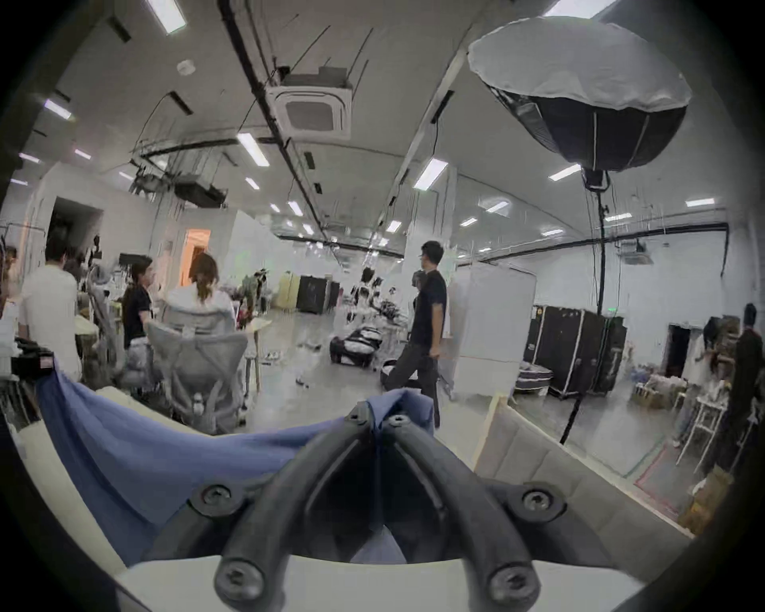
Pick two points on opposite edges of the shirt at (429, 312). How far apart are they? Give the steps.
True size ≈ 64.3 cm
Edge pixels: (424, 345), (437, 270)
Size in the image = √((437 − 424)² + (345 − 270)²) = 76 px
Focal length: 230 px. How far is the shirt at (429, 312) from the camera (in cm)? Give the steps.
Distance from the camera = focal length × true size ÷ size in the image = 230 × 64.3 ÷ 76 = 194.6 cm
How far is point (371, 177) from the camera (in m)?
6.09
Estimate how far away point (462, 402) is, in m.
2.59
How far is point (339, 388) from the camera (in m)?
2.51
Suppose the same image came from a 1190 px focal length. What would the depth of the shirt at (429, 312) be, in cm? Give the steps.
Distance from the camera = focal length × true size ÷ size in the image = 1190 × 64.3 ÷ 76 = 1006.8 cm
